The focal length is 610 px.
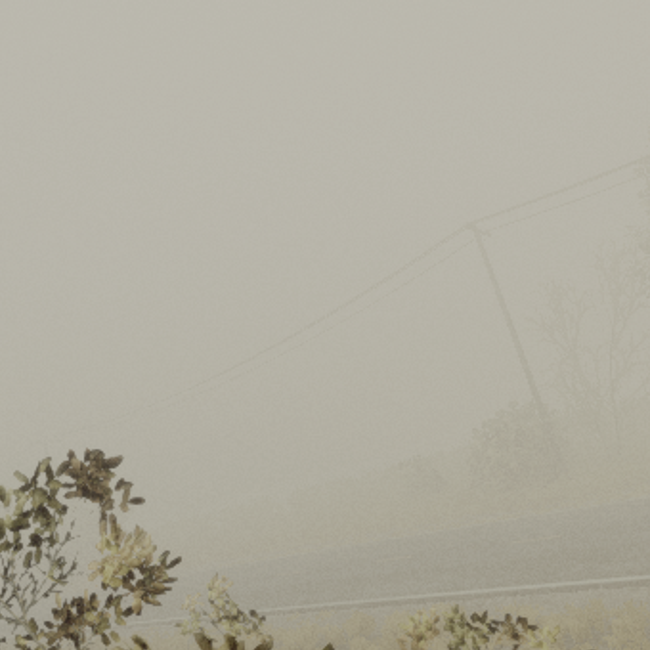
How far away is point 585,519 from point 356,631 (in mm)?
8699

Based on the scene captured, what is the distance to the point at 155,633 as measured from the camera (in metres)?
21.8

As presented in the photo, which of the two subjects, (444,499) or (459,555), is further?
(444,499)

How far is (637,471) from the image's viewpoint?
2375 cm

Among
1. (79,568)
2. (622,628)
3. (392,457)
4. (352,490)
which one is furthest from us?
(392,457)

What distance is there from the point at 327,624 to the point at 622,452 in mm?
16046

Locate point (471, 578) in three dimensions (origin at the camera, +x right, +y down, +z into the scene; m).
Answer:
(4.00, 7.24, 17.35)

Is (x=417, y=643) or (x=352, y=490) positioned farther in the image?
(x=352, y=490)

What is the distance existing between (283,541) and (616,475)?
17649 mm

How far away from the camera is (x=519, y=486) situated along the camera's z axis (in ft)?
90.3

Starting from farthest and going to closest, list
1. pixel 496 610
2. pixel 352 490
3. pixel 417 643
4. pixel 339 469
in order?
1. pixel 339 469
2. pixel 352 490
3. pixel 496 610
4. pixel 417 643

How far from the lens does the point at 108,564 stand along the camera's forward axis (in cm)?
297

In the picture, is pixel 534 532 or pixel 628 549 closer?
pixel 628 549

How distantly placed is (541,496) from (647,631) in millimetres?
12460

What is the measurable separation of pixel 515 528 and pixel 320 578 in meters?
7.01

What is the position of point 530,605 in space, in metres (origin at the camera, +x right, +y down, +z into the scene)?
(4.65, 6.57, 14.39)

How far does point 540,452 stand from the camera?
2789 centimetres

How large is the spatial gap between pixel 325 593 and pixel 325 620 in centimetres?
213

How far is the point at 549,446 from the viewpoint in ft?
91.8
